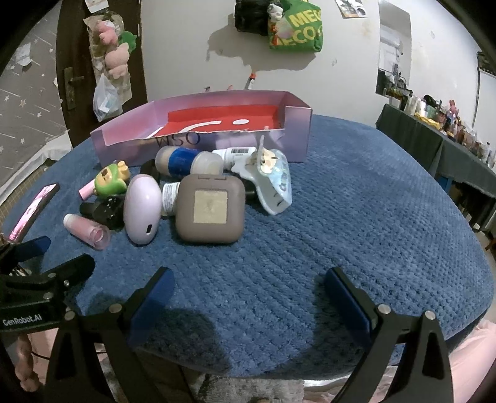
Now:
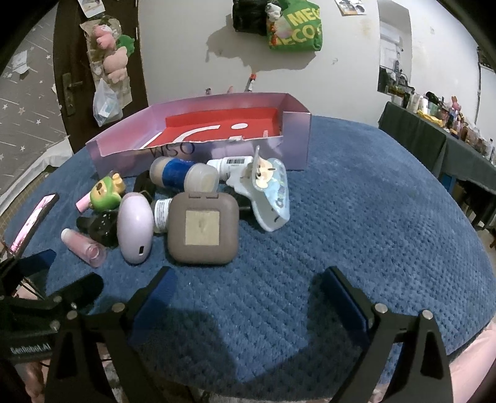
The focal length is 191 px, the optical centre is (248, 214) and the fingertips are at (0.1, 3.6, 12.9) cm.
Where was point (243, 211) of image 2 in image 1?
[248, 196]
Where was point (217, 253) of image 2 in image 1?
[224, 232]
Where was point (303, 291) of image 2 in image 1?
[306, 269]
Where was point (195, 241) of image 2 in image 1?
[203, 220]
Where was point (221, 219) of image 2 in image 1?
[229, 200]
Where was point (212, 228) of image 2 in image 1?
[220, 207]
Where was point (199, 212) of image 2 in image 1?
[207, 192]
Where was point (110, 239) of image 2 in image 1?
[115, 222]
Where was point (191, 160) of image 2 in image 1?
[197, 149]
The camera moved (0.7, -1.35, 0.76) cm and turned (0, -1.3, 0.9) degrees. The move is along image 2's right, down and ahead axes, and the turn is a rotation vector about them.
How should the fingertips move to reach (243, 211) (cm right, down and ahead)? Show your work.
Same point in image 1: (248, 196)
Lens distortion: small
With the camera's turn undone = (248, 196) rotated by (0, 1.3, -0.9) degrees = (252, 196)
Shift in y = 196 − 211 = -15 px
Pixels from centre = 196 − 214 = -18 px
Depth = (focal length × move down − pixels from centre × move ahead) ÷ shift = (191 × (-1.35) − (-18) × 0.76) ÷ (-15) = (-257.85 − (-13.68)) ÷ (-15) = -244.17 ÷ (-15) = 16.3 cm
Right of the camera = (x − centre x) × depth ÷ focal length = (243 − 248) × 16.3 ÷ 191 = -0.4 cm
Down from the camera = (y − centre y) × depth ÷ focal length = (211 − 214) × 16.3 ÷ 191 = -0.3 cm
Offset = (right, down, depth) − fingertips = (-0.4, -0.3, 16.3) − (0.1, 3.6, 12.9) = (-0.5, -3.9, 3.4) cm
Between the fingers? no
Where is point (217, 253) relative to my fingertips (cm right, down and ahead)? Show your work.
Same point in image 1: (224, 232)
Lens distortion: small
With the camera's turn undone = (224, 232) rotated by (0, 1.3, -0.9) degrees = (229, 232)
Shift in y = 232 − 253 = -21 px
Pixels from centre = 232 − 214 = 18 px
Depth = (focal length × move down − pixels from centre × move ahead) ÷ shift = (191 × (-1.35) − 18 × 0.76) ÷ (-21) = (-257.85 − 13.68) ÷ (-21) = -271.53 ÷ (-21) = 12.9 cm
Right of the camera = (x − centre x) × depth ÷ focal length = (217 − 248) × 12.9 ÷ 191 = -2.1 cm
Down from the camera = (y − centre y) × depth ÷ focal length = (253 − 214) × 12.9 ÷ 191 = 2.6 cm
Offset = (right, down, depth) − fingertips = (-2.1, 2.6, 12.9) − (0.1, 3.6, 12.9) = (-2.2, -1.0, 0.0) cm
Between the fingers? maybe
